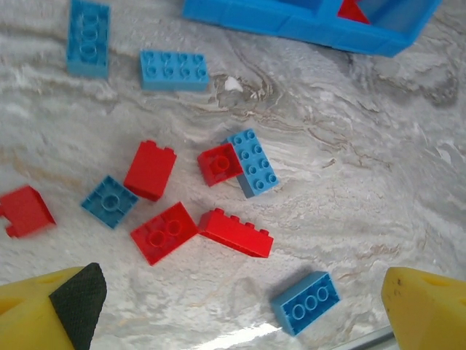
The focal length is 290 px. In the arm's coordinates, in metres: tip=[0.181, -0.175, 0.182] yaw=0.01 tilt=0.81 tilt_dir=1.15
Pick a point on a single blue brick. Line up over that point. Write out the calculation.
Single blue brick: at (306, 302)
Going straight down, the gripper lands at: (159, 265)
Offset right in the picture ≈ 0.143 m
Offset up in the picture ≈ -0.036 m
Picture right, in the arm's axes = (cos(yaw), sin(yaw)) = (cos(0.01), sin(0.01)) = (1.000, 0.010)
Picture up, in the arm's axes = (-sin(yaw), cos(yaw)) = (-0.010, 1.000)
Move = offset right · picture right + offset up · picture up = 0.143 · (1.000, 0.010) + (-0.036) · (-0.010, 1.000) = (0.143, -0.035) m
Goal = tip + move = (0.181, -0.175) + (0.143, -0.035) = (0.324, -0.210) m
Distance to move = √(0.143² + (-0.035)²) = 0.147 m
Lined up already (within 0.02 m)? 0.147 ≥ 0.02, so no
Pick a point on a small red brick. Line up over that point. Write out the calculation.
Small red brick: at (218, 165)
Going straight down, the gripper lands at: (159, 265)
Offset right in the picture ≈ 0.047 m
Offset up in the picture ≈ 0.092 m
Picture right, in the arm's axes = (cos(yaw), sin(yaw)) = (cos(0.01), sin(0.01)) = (1.000, 0.010)
Picture up, in the arm's axes = (-sin(yaw), cos(yaw)) = (-0.010, 1.000)
Move = offset right · picture right + offset up · picture up = 0.047 · (1.000, 0.010) + 0.092 · (-0.010, 1.000) = (0.046, 0.092) m
Goal = tip + move = (0.181, -0.175) + (0.046, 0.092) = (0.227, -0.083) m
Distance to move = √(0.046² + 0.092²) = 0.103 m
Lined up already (within 0.02 m)? 0.103 ≥ 0.02, so no
